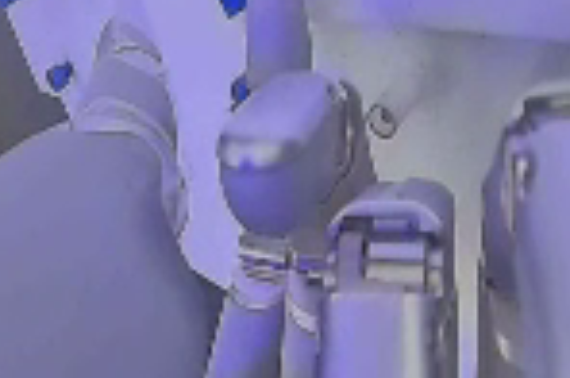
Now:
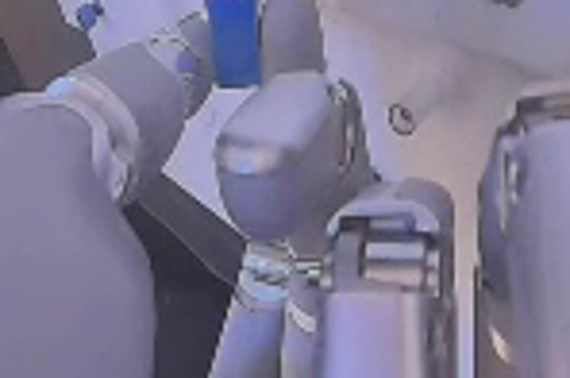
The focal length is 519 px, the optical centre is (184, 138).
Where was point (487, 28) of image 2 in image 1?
[459, 3]
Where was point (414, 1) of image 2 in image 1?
out of view
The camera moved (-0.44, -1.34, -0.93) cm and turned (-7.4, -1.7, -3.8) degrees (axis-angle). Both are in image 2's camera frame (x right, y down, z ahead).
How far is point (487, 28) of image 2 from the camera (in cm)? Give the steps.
Match in image 1: (459, 3)
Lens distortion: too large to triangulate
Depth by eye ≈ 11.4 cm
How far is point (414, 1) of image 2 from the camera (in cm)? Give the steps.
Match in image 1: out of view, so can't triangulate
Depth by eye ≈ 13.0 cm
